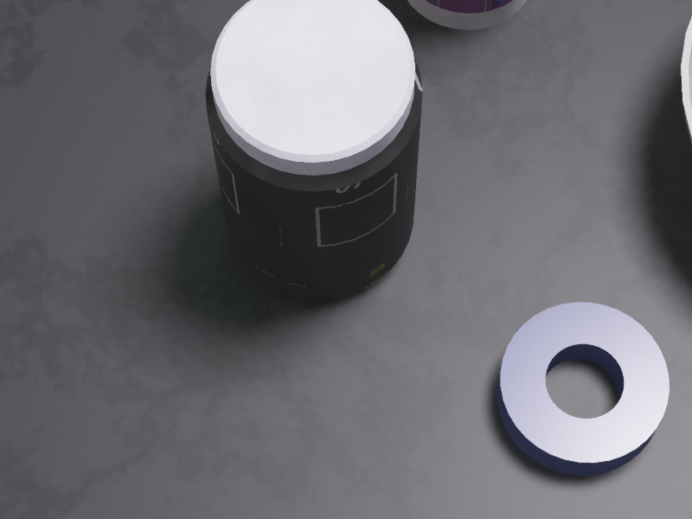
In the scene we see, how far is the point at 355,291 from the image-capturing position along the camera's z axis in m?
0.77

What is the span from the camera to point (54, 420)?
75.8 cm

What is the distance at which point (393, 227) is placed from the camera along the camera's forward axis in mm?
734

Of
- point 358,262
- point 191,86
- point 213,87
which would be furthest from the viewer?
point 191,86

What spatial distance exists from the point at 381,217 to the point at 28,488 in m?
0.18

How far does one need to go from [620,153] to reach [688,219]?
0.04 m

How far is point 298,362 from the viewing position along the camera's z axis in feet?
2.51

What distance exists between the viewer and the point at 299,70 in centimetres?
66.4

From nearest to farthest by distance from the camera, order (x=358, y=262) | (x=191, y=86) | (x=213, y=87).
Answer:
1. (x=213, y=87)
2. (x=358, y=262)
3. (x=191, y=86)

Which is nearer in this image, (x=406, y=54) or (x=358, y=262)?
(x=406, y=54)

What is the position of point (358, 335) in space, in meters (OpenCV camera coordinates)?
(0.005, 0.032, 0.771)

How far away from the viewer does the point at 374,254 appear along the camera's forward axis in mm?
743

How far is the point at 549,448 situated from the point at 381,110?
0.16 metres

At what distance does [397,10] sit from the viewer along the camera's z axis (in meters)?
0.83

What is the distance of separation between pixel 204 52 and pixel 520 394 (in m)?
0.22

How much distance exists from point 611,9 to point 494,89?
6.8cm

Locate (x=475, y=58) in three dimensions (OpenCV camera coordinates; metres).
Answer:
(0.058, -0.090, 0.820)

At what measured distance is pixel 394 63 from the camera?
664 mm

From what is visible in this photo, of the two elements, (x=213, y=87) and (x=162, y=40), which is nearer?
(x=213, y=87)

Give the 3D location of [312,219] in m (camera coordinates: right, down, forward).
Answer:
(-0.013, -0.015, 0.691)

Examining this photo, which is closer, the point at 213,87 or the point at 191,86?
the point at 213,87

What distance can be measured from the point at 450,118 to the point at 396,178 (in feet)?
0.41

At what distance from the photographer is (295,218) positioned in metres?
0.69
